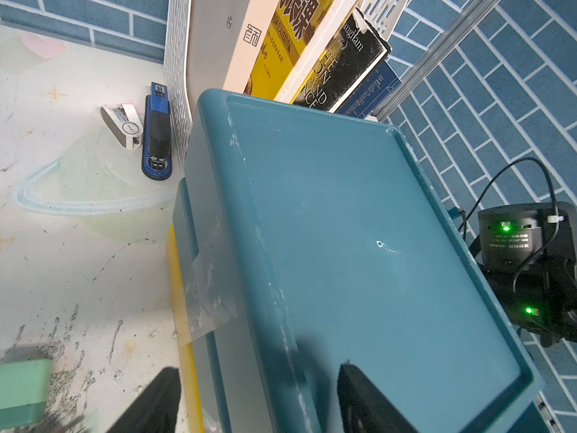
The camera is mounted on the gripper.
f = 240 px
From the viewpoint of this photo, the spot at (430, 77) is 73.3 cm away.
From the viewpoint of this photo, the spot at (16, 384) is 17.0 cm away.
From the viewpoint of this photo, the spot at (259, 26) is 21.1 cm away.
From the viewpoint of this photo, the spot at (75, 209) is 26.8 cm away.
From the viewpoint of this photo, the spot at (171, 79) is 39.3 cm away.
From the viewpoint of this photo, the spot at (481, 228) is 29.8 cm away.
